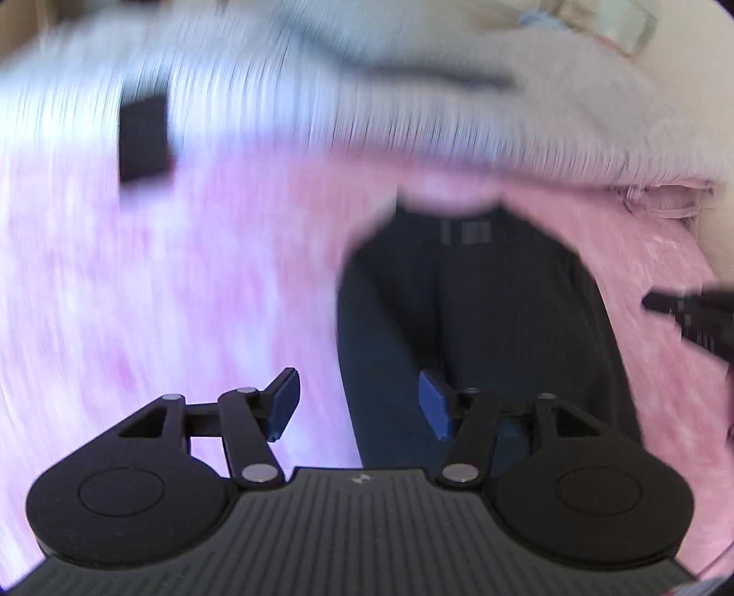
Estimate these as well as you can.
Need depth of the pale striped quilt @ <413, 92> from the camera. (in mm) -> 401 millimeters
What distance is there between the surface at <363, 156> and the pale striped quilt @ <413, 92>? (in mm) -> 116 millimeters
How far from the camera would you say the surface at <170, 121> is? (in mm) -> 335 millimeters
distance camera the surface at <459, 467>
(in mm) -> 61 millimeters
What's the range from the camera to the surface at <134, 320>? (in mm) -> 270 millimeters
